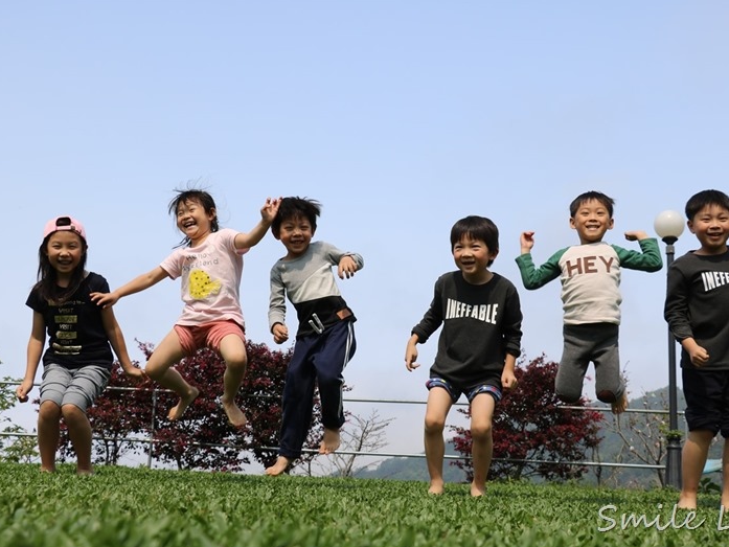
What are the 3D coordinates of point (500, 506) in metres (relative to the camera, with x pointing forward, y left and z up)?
(4.08, -0.66, -1.13)

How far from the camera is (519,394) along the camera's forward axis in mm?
12489

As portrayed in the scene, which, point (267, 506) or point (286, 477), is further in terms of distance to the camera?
point (286, 477)

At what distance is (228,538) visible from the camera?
211 cm

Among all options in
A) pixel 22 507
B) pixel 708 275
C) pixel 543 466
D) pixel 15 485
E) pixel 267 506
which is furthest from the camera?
pixel 543 466

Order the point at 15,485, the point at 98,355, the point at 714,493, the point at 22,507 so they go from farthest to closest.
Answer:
1. the point at 714,493
2. the point at 98,355
3. the point at 15,485
4. the point at 22,507

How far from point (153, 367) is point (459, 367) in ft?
7.59

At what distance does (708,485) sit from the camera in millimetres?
10814

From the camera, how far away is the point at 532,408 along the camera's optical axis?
1255 centimetres

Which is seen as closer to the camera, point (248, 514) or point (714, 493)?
point (248, 514)

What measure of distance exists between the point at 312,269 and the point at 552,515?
3.16 meters

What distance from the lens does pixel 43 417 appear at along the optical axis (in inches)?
233

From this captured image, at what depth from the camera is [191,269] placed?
21.2 ft

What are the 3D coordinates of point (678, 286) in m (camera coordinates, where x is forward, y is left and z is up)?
(5.13, -1.91, -0.08)

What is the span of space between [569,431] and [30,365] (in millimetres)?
8379

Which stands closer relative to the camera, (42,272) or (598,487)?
(42,272)

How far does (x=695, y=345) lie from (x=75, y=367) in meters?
4.19

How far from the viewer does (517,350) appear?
5485mm

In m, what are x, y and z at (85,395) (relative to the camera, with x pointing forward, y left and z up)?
(5.91, 1.94, -0.85)

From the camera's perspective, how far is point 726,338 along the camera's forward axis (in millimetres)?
4962

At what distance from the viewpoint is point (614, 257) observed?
5.90 meters

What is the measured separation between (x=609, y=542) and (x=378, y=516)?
86 cm

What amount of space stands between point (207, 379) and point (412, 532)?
34.9 feet
